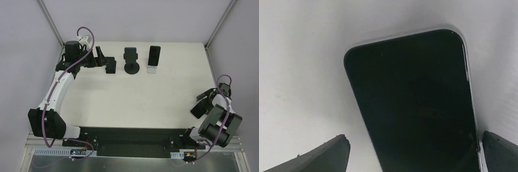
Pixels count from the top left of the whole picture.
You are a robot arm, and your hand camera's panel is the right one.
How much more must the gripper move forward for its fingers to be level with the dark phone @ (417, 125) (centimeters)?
0.5 centimeters
